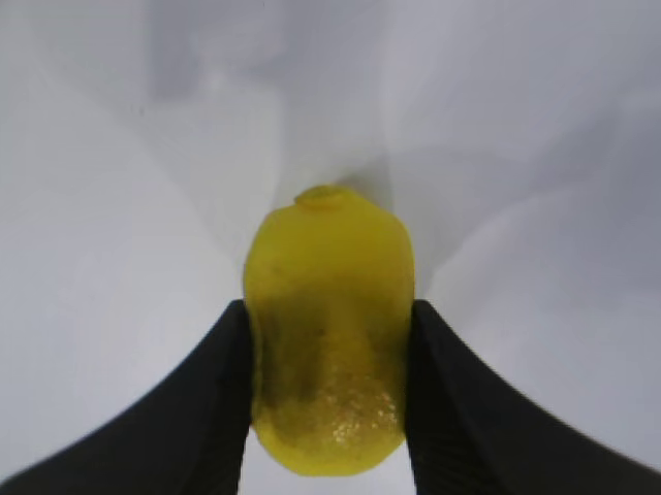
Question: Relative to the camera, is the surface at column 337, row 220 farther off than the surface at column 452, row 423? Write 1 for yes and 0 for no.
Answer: 1

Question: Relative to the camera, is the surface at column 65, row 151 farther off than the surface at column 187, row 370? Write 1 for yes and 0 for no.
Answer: 1

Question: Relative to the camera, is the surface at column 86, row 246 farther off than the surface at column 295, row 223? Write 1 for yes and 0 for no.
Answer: 1

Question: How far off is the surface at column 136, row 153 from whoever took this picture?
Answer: roughly 124 mm

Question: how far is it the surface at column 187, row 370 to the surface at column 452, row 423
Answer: roughly 44 mm

